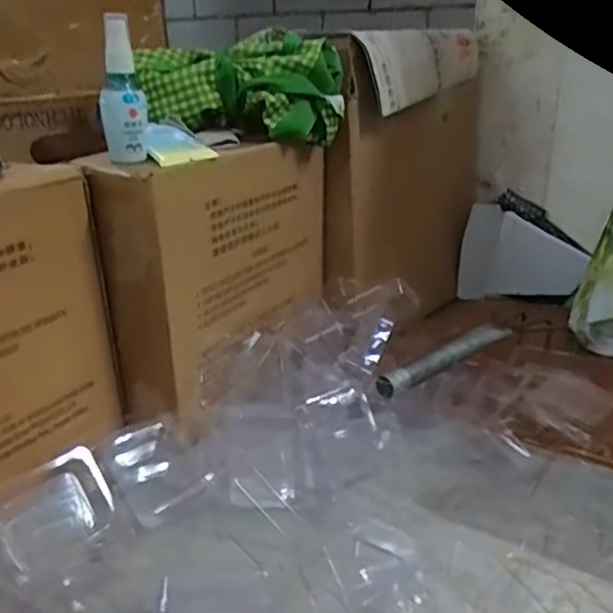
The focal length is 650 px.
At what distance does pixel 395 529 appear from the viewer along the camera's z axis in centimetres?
52.3

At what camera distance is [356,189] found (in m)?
0.768

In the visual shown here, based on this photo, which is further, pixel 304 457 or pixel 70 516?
pixel 304 457

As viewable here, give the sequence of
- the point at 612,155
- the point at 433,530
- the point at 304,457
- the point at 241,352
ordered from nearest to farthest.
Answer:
1. the point at 433,530
2. the point at 304,457
3. the point at 241,352
4. the point at 612,155

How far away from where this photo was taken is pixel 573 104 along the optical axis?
3.030 ft

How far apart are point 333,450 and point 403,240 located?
1.257 feet

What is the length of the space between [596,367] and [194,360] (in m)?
0.514

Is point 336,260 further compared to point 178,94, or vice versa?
point 336,260

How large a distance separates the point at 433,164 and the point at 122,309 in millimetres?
497

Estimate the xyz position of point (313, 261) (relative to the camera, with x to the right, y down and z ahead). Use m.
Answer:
(0.009, -0.054, 0.782)

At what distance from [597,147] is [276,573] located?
2.426 feet

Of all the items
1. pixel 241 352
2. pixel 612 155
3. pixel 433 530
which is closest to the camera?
pixel 433 530

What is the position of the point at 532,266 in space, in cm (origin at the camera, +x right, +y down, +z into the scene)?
(35.0, -6.2, 100.8)

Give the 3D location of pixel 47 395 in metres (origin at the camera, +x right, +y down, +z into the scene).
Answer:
(-0.223, 0.077, 0.564)

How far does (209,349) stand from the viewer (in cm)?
63.7

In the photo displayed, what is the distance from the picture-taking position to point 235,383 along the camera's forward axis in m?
0.673

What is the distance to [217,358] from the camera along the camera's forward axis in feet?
2.125

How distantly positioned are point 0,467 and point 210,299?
22.9 centimetres

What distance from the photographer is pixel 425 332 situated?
91.6 centimetres

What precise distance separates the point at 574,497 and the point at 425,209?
46.6 cm

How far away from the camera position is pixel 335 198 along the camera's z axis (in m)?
0.771

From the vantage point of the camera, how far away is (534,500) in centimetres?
56.2

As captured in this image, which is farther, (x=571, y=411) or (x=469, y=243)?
(x=469, y=243)
